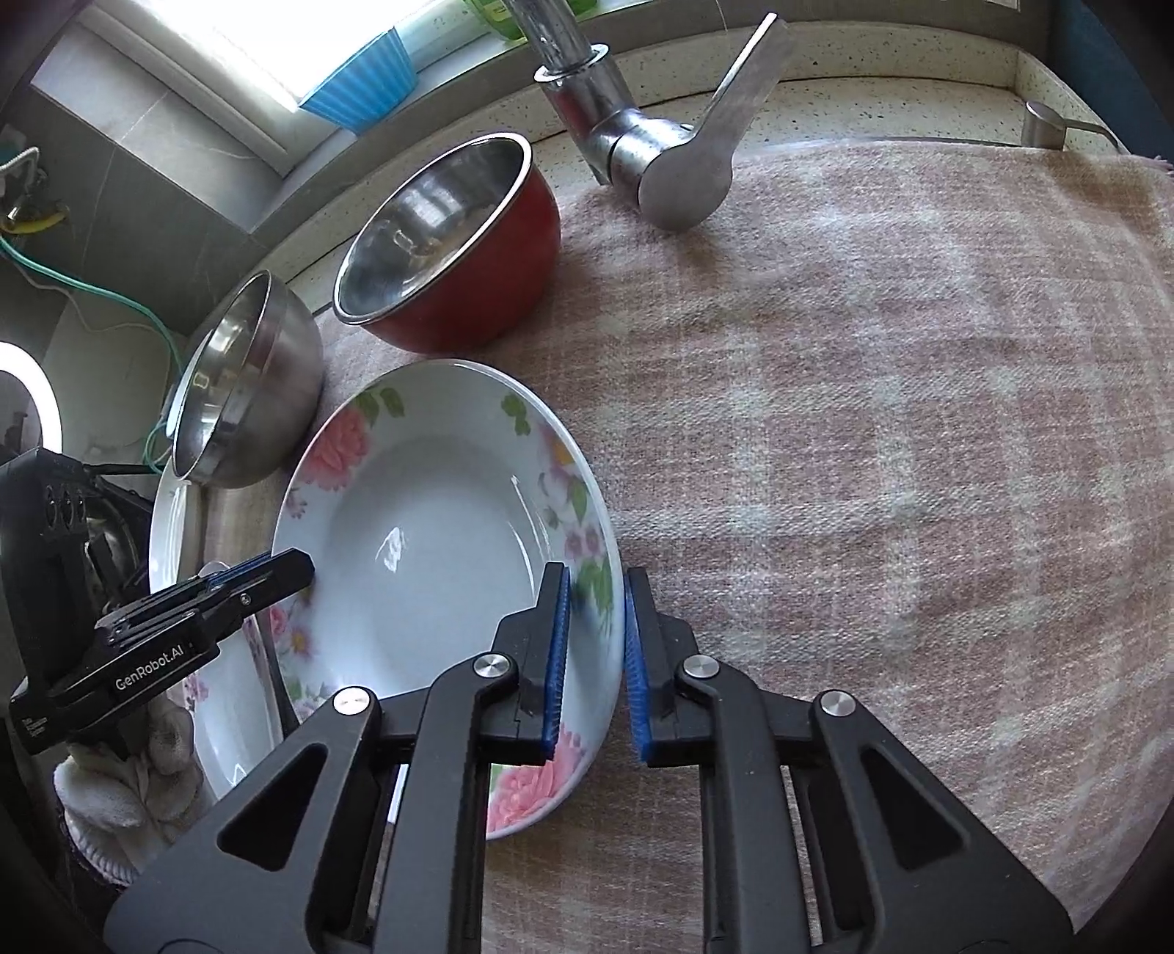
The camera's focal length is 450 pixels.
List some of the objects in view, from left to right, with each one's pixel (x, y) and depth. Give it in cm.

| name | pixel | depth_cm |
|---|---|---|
| stainless steel bowl | [254, 386] | 18.2 |
| red metal bowl | [466, 249] | 13.6 |
| silver faucet | [675, 175] | 14.0 |

